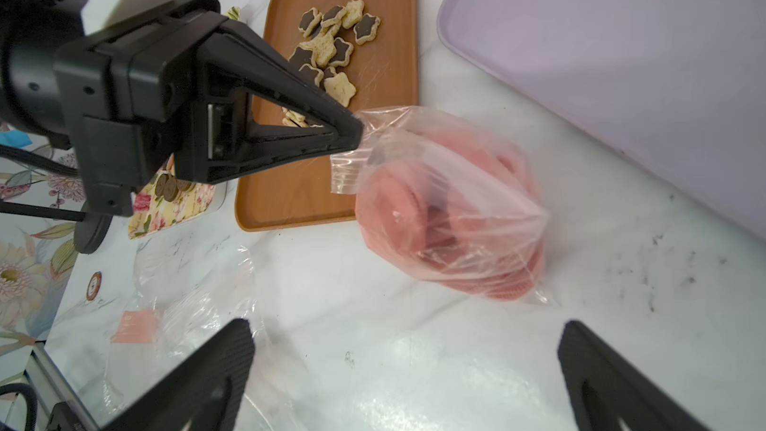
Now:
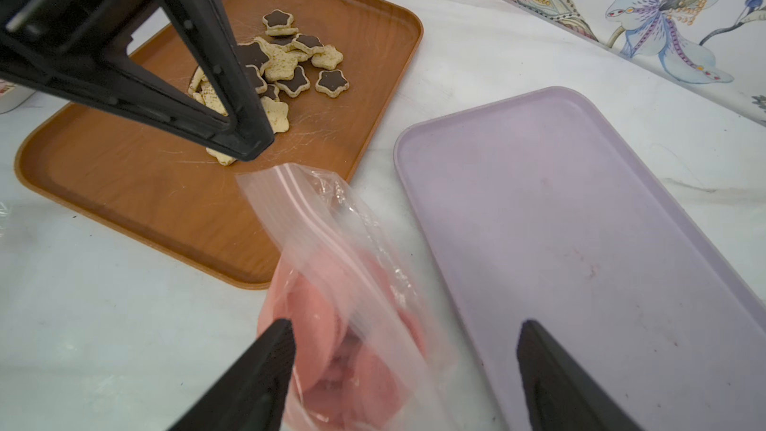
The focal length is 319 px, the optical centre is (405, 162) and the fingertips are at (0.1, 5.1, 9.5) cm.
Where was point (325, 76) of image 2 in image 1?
[359, 28]
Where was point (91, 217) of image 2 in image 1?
[286, 227]
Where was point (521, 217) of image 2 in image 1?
out of view
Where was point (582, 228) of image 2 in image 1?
out of view
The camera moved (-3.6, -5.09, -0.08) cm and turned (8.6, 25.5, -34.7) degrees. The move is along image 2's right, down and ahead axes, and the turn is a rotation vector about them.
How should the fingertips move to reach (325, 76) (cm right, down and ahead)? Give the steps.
Match in image 1: (359, 28)
Lens distortion: small
Corrected for the turn = (359, 28) rotated by (-8.6, -25.5, 34.7) degrees = (293, 22)
Parallax in y = 22 − 76 = -54 px
Pixels from centre = 22 − 162 = -140 px
Depth = (focal length × move down − pixels from centre × move ahead) / parallax = (319 × (-5.09) − (-140) × (-0.08)) / (-54) = (-1623.71 − 11.2) / (-54) = -1634.91 / (-54) = 30.3 cm
Right of the camera ≈ -7.6 cm
Down from the camera ≈ -7.5 cm
Offset = (right, down, depth) − fingertips = (-7.6, -7.5, 30.3) − (0.1, 5.1, 9.5) = (-7.7, -12.6, 20.8) cm
Would closing now pinch that exact spot? no
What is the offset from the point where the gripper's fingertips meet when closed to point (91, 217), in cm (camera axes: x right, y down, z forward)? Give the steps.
Match in image 1: (286, 227)
Lens distortion: small
Corrected for the turn = (286, 227) rotated by (-8.6, -25.5, 34.7) degrees = (33, 143)
Parallax in y = 143 − 217 = -74 px
Pixels from centre = 143 − 162 = -19 px
Depth = (focal length × move down − pixels from centre × move ahead) / parallax = (319 × (-5.09) − (-19) × (-0.08)) / (-74) = (-1623.71 − 1.52) / (-74) = -1625.23 / (-74) = 22.0 cm
Right of the camera ≈ -21.7 cm
Down from the camera ≈ 3.6 cm
Offset = (right, down, depth) − fingertips = (-21.7, 3.6, 22.0) − (0.1, 5.1, 9.5) = (-21.8, -1.5, 12.5) cm
Would closing now pinch that exact spot? no
